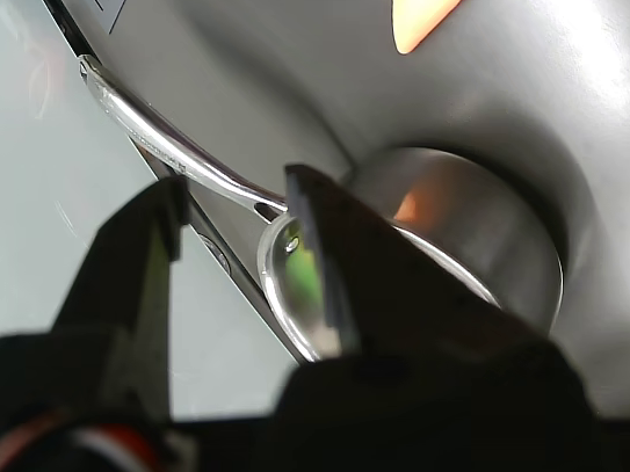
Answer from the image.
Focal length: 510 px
Input: The pan seen at <475, 231>: less than 40 cm from camera? (Y/N)
Output: Y
Input: How far is the spot at pixel <554, 195> from where the picture was taken, in cm?
Output: 29.2 cm
Input: Looking at this photo, what's the depth of the spot at pixel <573, 242>, in cm?
Output: 30.2 cm
Input: What distance is the spot at pixel <81, 130> from the camera at, in cm?
Output: 53.8 cm
